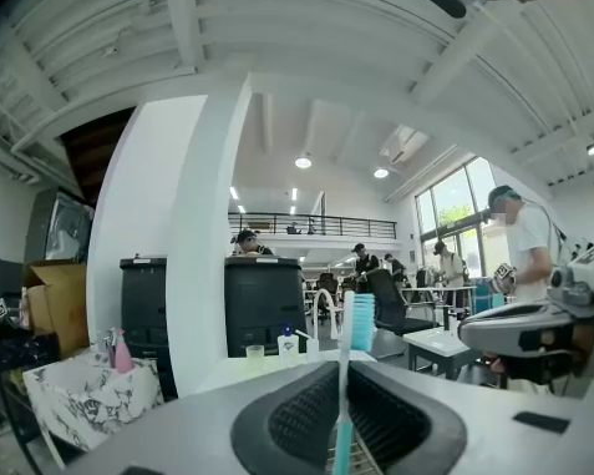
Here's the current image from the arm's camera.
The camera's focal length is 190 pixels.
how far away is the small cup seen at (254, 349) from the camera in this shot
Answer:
I'd estimate 0.74 metres.
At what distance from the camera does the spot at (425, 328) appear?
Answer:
The spot at (425, 328) sits about 1.25 metres away.
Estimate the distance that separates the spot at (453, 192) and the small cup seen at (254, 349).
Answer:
Somewhere around 6.54 metres.
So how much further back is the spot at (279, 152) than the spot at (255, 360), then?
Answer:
Close to 5.95 metres.
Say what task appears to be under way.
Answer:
The gripper seems to be picking up or moving a toothbrush.
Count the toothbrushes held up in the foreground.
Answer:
There is one toothbrush in the foreground.
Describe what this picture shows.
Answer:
A wide-angle view of a large, bright workspace shows a gripper holding a blue-bristled toothbrush in front, with a marble-patterned sink, a pink bottle, large black bins and several people in caps behind it.
